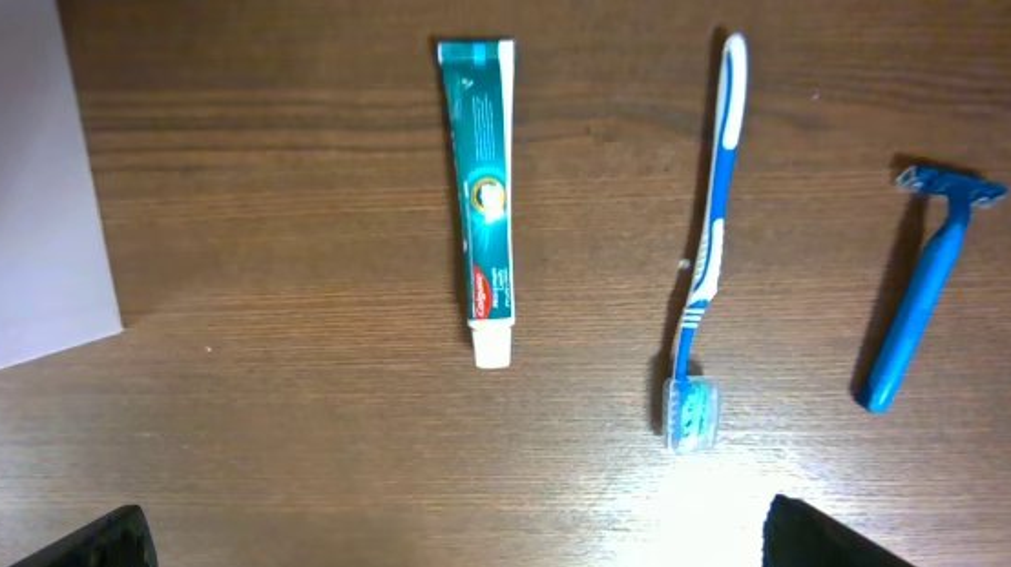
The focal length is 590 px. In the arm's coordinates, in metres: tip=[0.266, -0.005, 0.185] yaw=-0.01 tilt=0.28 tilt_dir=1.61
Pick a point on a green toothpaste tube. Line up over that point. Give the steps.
Green toothpaste tube: at (475, 62)
Spot straight below the gripper: (443, 335)
Offset right in the picture: about 0.013 m
Offset up in the picture: about 0.125 m
Picture right, in the arm's axes = (cos(yaw), sin(yaw)) = (cos(-0.01), sin(-0.01)) = (1.000, -0.010)
Picture up, in the arm's axes = (-sin(yaw), cos(yaw)) = (0.010, 1.000)
Move = offset right * picture right + offset up * picture up = 0.013 * (1.000, -0.010) + 0.125 * (0.010, 1.000) = (0.014, 0.125) m
New position = tip + move = (0.266, -0.005) + (0.014, 0.125) = (0.280, 0.120) m
Distance to move = sqrt(0.014^2 + 0.125^2) = 0.126 m
Lined up before the move (within 0.02 m)? 0.126 >= 0.02, so no
